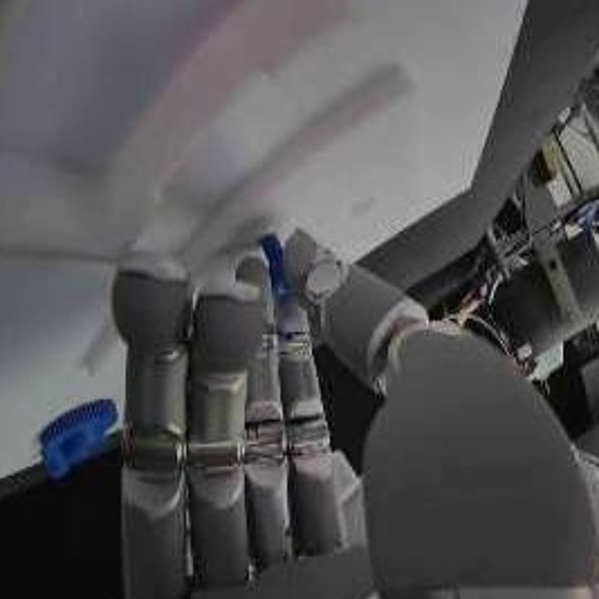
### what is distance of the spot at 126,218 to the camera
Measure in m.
0.084

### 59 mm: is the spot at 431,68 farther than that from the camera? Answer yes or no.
Yes.

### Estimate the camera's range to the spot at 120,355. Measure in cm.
15.9

